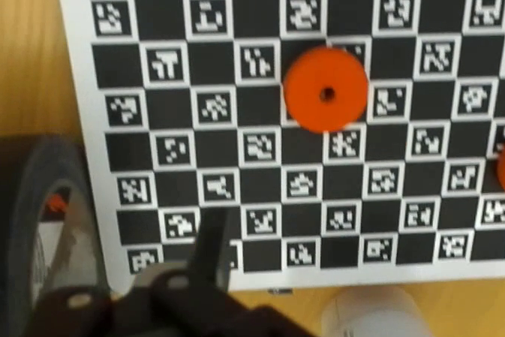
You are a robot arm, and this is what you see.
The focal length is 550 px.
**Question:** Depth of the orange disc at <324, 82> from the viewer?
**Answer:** The depth is 23.5 cm.

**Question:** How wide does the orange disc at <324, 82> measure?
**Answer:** Probably around 3.6 cm.

